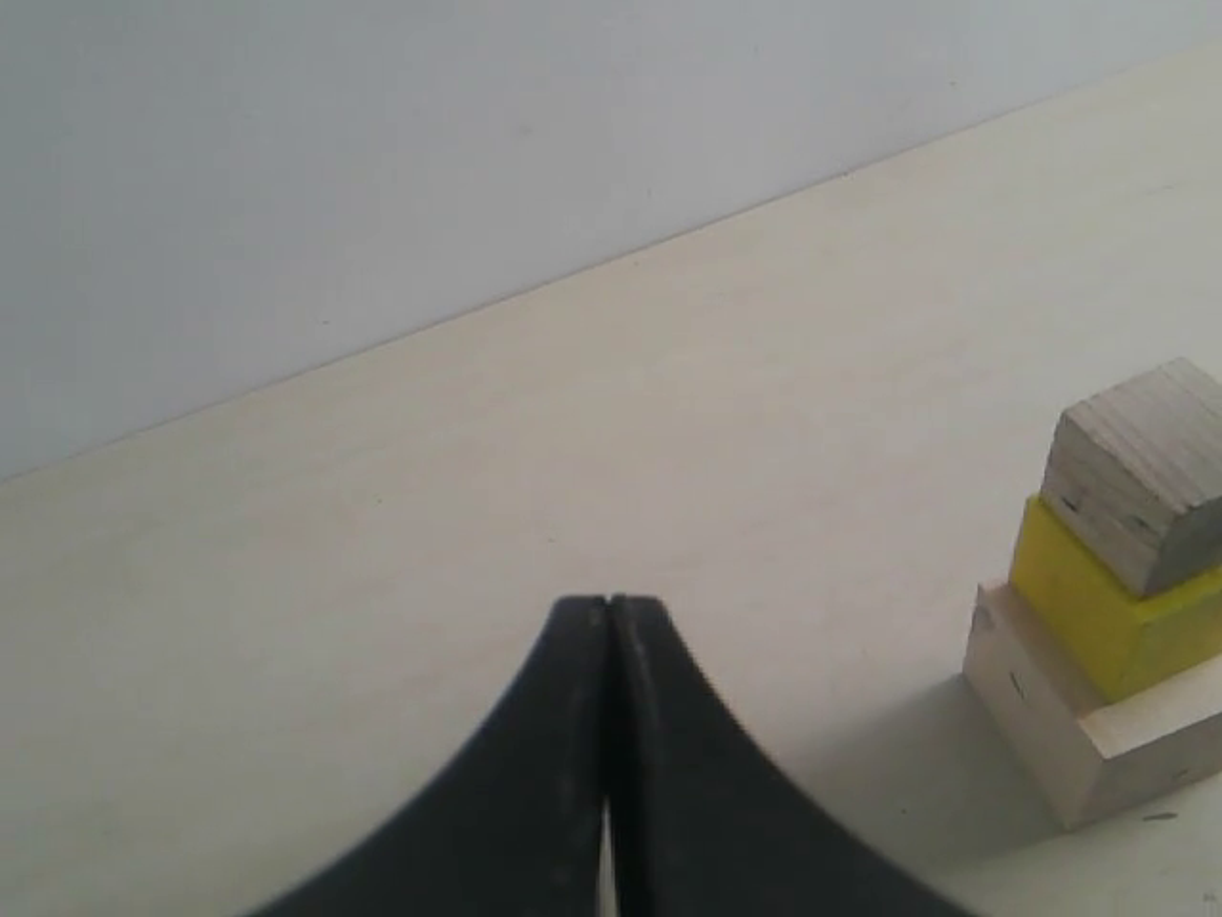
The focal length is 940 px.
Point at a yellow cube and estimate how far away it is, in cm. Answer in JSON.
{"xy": [1131, 640], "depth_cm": 32.3}
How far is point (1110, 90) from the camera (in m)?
0.740
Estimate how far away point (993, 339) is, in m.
0.592
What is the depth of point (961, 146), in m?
0.730
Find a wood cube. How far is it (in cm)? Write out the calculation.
Pixel: (1135, 463)
Edge pixels: (1131, 381), (1131, 591)
Size in the image = 591 - 381 = 210 px
Real size ≈ 7.0 cm
Depth = focal length × real size / size in the image = 940 × 7.0 / 210 = 31.3 cm
